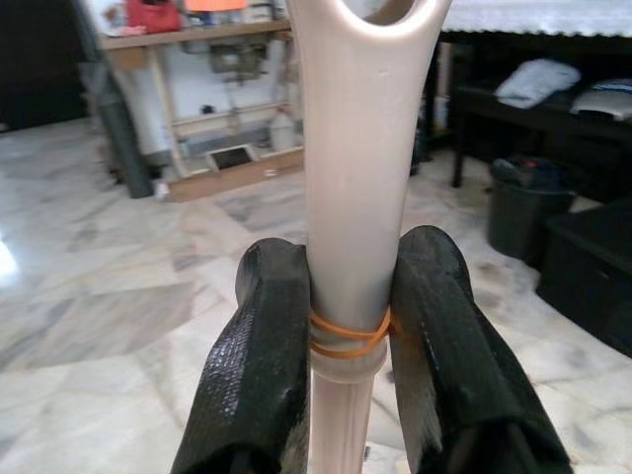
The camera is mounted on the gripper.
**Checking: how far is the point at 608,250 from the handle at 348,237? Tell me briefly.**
It comes to 106.5cm.

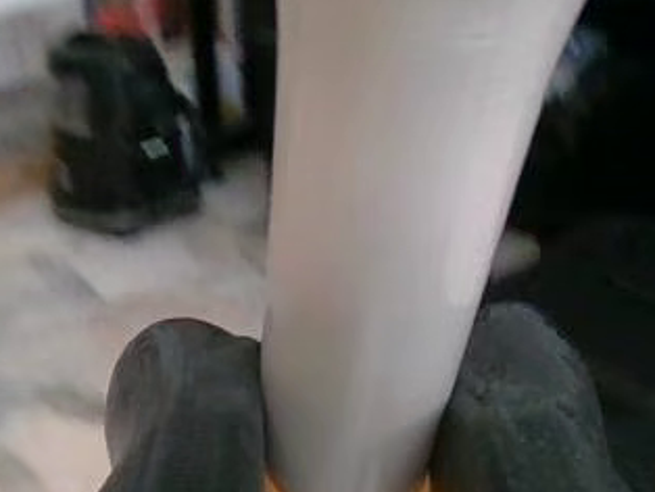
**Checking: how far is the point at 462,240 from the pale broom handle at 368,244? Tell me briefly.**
It comes to 0.8cm.

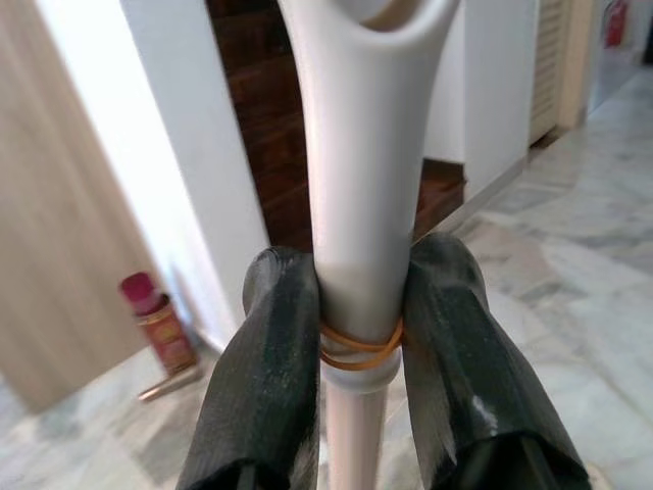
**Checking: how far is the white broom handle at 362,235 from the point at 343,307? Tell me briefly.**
It comes to 1.9cm.

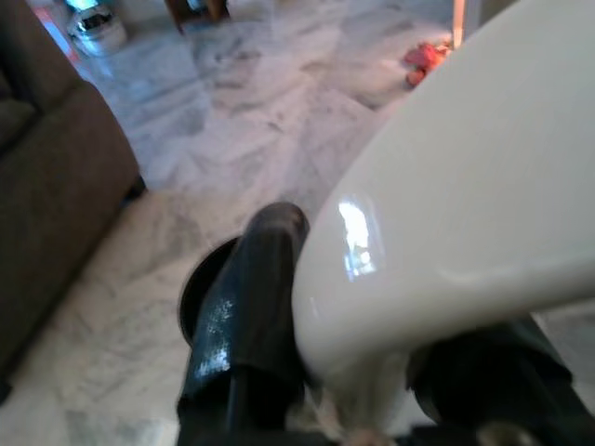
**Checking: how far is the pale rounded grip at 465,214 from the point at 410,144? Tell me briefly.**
It comes to 1.5cm.

